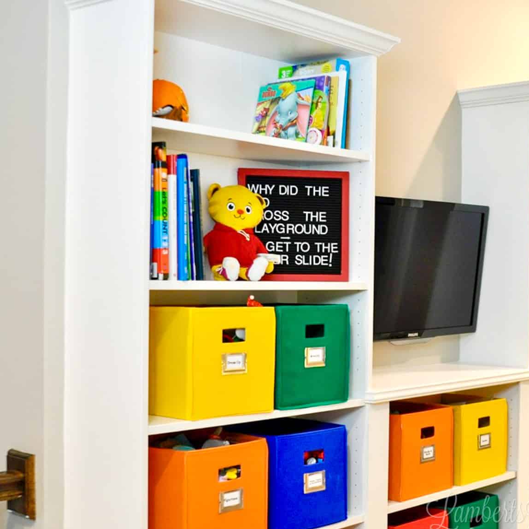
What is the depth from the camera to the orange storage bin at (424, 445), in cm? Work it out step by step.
Edges: (414, 401), (413, 498)
Physical size across the view ≈ 31.8 cm
Size in pixels = √((414 - 413)² + (498 - 401)²) = 97 px
Focal length ≈ 820 px
Depth = focal length · physical size / size in pixels = 820 · 31.8 / 97 = 268.8 cm
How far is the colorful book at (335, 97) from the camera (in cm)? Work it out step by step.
Edges: (334, 58), (334, 147)
Physical size across the view ≈ 26.7 cm
Size in pixels = 147 - 58 = 89 px
Depth = focal length · physical size / size in pixels = 820 · 26.7 / 89 = 246.0 cm
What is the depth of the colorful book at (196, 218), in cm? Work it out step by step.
Edges: (194, 168), (198, 280)
Physical size across the view ≈ 28.9 cm
Size in pixels = √((198 - 194)² + (280 - 168)²) = 112 px
Depth = focal length · physical size / size in pixels = 820 · 28.9 / 112 = 211.6 cm
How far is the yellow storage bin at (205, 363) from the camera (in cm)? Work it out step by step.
Edges: (149, 363), (275, 363)
Physical size across the view ≈ 31.9 cm
Size in pixels = 275 - 149 = 126 px
Depth = focal length · physical size / size in pixels = 820 · 31.9 / 126 = 207.6 cm
